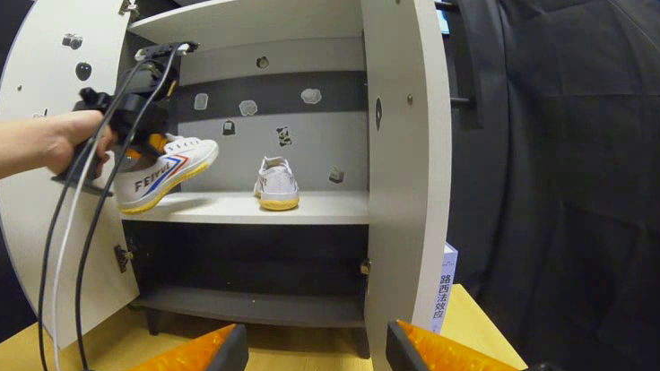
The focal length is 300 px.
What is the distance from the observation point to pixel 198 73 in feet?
2.181

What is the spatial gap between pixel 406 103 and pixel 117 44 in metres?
0.552

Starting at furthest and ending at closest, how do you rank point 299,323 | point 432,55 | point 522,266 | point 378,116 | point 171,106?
point 522,266 → point 171,106 → point 299,323 → point 378,116 → point 432,55

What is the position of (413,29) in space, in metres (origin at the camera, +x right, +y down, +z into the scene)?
(0.055, -0.114, 0.154)

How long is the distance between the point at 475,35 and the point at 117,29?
1.158 m

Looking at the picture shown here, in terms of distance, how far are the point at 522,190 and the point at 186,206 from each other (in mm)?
1047

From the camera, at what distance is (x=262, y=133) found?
0.683 meters

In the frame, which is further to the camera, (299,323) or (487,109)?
(487,109)

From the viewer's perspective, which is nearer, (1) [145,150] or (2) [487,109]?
(1) [145,150]

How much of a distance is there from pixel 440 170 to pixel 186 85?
0.745 metres

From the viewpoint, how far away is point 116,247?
40.7 cm

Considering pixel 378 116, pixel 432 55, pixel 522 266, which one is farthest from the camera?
pixel 522 266

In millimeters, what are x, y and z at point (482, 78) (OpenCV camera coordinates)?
(575, -460, 897)

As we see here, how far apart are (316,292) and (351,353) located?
0.163 meters

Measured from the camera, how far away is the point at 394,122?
23.9cm

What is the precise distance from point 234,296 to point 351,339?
0.267 metres

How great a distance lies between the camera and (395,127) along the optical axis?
239 mm

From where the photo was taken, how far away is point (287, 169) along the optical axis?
447mm

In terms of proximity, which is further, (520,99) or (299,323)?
(520,99)

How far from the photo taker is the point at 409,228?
0.198 m

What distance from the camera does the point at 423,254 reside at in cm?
16.3

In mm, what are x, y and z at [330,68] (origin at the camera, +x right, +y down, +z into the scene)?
(5, -325, 651)

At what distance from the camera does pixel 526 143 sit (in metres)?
0.852
